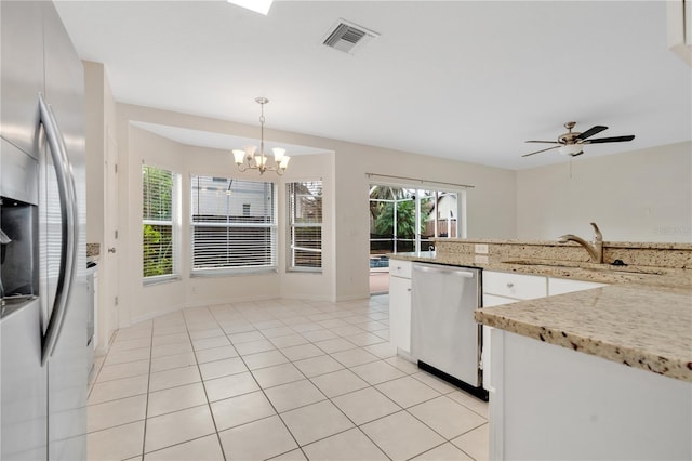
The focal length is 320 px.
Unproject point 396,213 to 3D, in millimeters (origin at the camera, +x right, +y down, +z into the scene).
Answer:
(1121, -374, 7199)

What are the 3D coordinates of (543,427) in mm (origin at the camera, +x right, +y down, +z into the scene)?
(397, 397, 649)

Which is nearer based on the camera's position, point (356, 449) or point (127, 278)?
point (356, 449)

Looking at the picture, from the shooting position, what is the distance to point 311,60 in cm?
279

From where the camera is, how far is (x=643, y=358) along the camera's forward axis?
494mm

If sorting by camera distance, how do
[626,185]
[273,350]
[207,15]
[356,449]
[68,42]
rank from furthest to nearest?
[626,185]
[273,350]
[207,15]
[356,449]
[68,42]

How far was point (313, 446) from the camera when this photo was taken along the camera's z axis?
1.66 meters

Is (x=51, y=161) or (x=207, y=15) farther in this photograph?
(x=207, y=15)

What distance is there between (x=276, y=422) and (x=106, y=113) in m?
3.12

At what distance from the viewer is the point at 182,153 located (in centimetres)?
461

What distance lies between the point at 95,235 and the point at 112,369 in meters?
1.16

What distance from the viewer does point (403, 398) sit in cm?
214

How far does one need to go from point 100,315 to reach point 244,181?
2.77 m

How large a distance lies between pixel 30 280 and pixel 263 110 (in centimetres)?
348

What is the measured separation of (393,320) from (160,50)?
300 centimetres

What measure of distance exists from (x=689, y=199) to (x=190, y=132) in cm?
769

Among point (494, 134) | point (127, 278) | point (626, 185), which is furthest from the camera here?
point (626, 185)

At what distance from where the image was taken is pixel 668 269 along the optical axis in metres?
1.73

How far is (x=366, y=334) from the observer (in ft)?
11.3

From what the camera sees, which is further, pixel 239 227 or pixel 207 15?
pixel 239 227

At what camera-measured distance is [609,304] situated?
31.6 inches

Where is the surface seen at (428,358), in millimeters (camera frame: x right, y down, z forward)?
(638, 988, 2490)

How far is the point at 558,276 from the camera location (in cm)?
179
